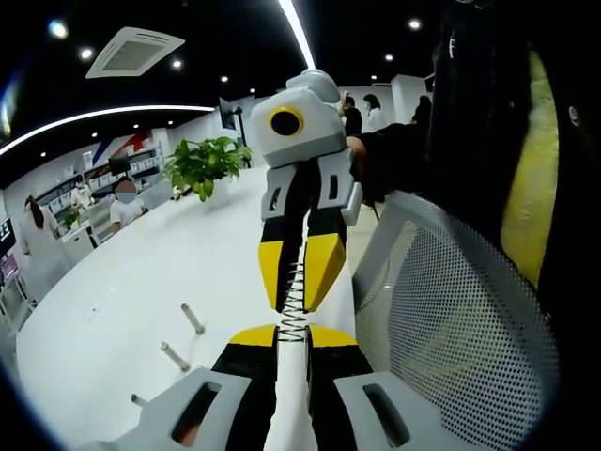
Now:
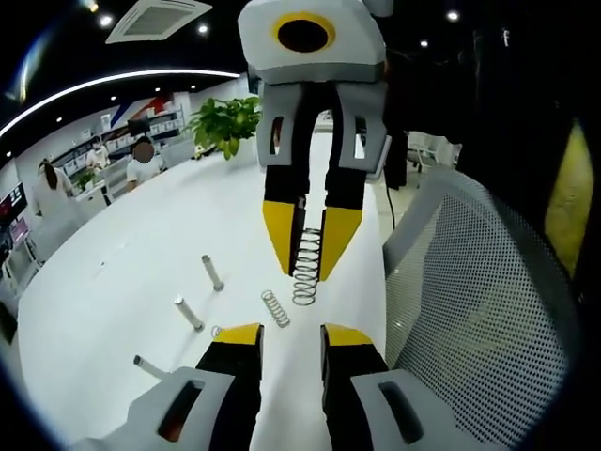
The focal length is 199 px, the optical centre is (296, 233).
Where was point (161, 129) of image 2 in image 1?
[141, 167]
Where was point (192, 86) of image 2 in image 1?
[170, 122]
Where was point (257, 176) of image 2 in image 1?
[233, 216]
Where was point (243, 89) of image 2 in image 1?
[217, 123]
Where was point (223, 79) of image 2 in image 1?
[198, 113]
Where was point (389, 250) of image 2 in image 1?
[358, 281]
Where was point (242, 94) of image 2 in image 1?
[217, 129]
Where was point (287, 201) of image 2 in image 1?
moved
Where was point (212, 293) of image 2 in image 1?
[195, 337]
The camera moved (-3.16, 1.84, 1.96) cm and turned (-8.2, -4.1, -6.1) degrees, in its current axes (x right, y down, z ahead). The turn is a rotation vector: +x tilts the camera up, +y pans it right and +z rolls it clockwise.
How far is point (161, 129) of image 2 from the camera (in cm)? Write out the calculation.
Same point in image 1: (141, 167)
Lens distortion: too large to triangulate
Estimated depth ≈ 416.1 cm
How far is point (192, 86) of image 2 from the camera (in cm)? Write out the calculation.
Same point in image 1: (170, 122)
Lens distortion: too large to triangulate
Estimated depth ≈ 440.5 cm
